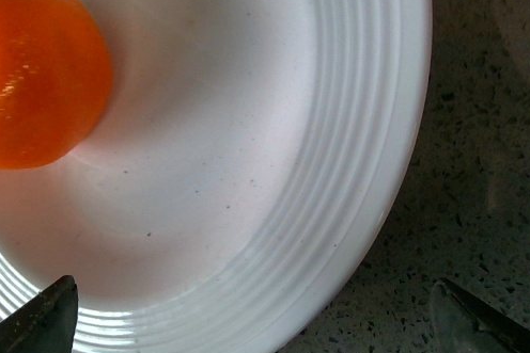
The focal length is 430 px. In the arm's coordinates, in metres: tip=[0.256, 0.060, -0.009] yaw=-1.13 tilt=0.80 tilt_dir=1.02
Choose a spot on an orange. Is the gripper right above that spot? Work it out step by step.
Orange: pixel (3, 66)
Where the gripper would land: (279, 284)
Offset right in the picture ~ -0.078 m
Offset up in the picture ~ 0.064 m
Picture right, in the arm's axes = (cos(yaw), sin(yaw)) = (cos(-1.13), sin(-1.13)) = (0.427, -0.904)
Picture up, in the arm's axes = (-sin(yaw), cos(yaw)) = (0.904, 0.427)
Move = offset right * picture right + offset up * picture up = -0.078 * (0.427, -0.904) + 0.064 * (0.904, 0.427) = (0.025, 0.098) m
Target = tip + move = (0.256, 0.060) + (0.025, 0.098) = (0.281, 0.158) m
Length of the move = sqrt(0.025**2 + 0.098**2) = 0.101 m
Lined up (within 0.02 m)? 0.101 >= 0.02, so no
